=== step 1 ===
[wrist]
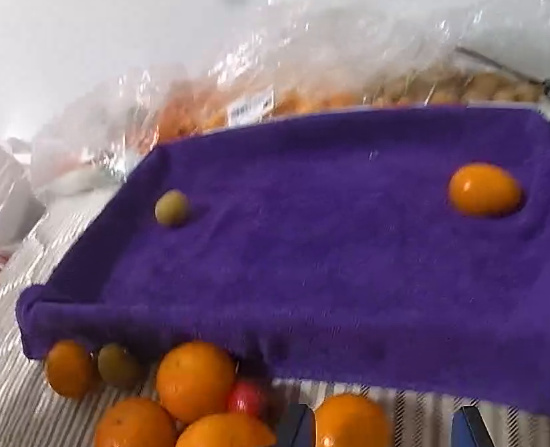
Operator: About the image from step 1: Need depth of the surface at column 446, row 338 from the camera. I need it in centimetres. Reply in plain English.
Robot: Roughly 14 cm from the viewpoint.
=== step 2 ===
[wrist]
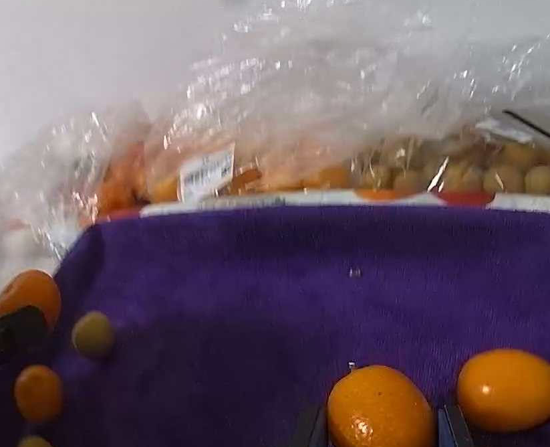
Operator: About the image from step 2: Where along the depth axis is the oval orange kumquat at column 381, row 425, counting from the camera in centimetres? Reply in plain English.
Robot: The camera is 10 cm from the oval orange kumquat at column 381, row 425.
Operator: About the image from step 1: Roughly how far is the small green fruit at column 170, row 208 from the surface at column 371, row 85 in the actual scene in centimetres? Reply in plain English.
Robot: My estimate is 21 cm.
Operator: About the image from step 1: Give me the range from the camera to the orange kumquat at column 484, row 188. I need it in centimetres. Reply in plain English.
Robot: It's 21 cm away.
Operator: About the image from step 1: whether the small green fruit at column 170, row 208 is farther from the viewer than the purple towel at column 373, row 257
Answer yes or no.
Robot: Yes
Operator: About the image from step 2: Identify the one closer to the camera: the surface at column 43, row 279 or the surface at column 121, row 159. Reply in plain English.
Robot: Looks like the surface at column 43, row 279.
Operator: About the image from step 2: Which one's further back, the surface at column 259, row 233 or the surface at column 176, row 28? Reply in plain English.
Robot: The surface at column 176, row 28 is more distant.
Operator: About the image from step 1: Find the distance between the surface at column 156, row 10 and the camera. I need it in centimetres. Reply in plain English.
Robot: Estimated at 48 cm.
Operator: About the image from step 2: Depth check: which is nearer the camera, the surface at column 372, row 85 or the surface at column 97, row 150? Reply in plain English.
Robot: The surface at column 372, row 85, it seems.
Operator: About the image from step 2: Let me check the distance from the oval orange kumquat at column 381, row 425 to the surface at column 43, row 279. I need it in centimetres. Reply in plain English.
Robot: The distance is about 17 cm.
